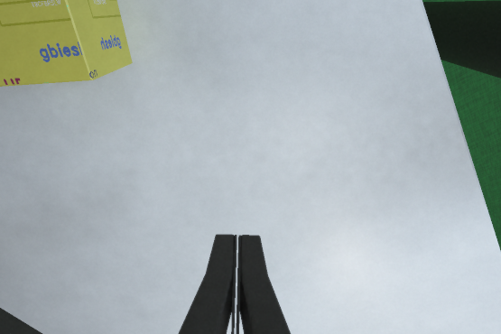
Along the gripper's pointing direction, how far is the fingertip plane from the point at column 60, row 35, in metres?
The point at column 60, row 35 is 0.079 metres ahead.
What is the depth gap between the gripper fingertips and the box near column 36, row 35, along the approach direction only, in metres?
About 0.079 metres, forward only.
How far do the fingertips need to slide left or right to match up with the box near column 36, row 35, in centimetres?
From here, 11.3 centimetres to the left.
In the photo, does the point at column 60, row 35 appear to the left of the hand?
Yes.
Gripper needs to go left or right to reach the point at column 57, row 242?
Easy: left.
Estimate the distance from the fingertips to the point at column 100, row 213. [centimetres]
22.7 centimetres in a straight line.
